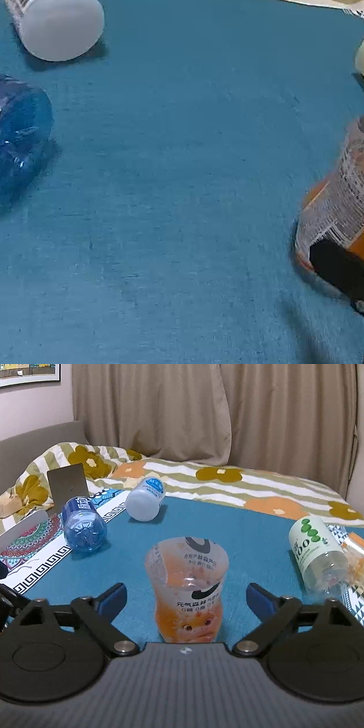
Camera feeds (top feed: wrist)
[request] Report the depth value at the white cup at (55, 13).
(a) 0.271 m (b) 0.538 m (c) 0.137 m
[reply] a
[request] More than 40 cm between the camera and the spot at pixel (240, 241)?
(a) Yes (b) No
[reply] b
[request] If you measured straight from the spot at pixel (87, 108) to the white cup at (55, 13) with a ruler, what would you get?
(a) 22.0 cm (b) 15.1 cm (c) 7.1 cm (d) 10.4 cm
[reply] c
